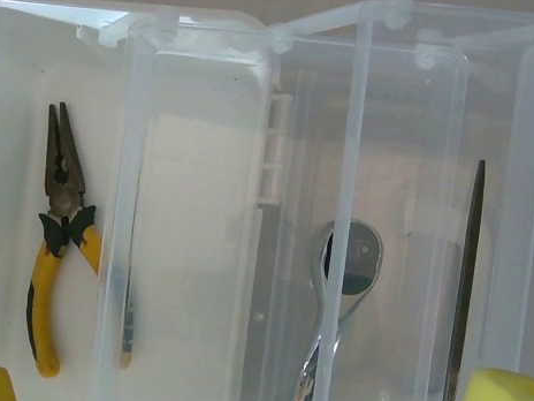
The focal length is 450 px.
Would a rightward swipe starting at the red-black ratchet at pixel x=344, y=270, as seen by the camera, head toward the screwdriver at pixel x=459, y=322? Format: JSON
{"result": "yes"}
Splitting the image with a vertical line between the red-black ratchet at pixel x=344, y=270 and the screwdriver at pixel x=459, y=322, is the red-black ratchet at pixel x=344, y=270 in the left or right part? Format: JSON
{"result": "left"}
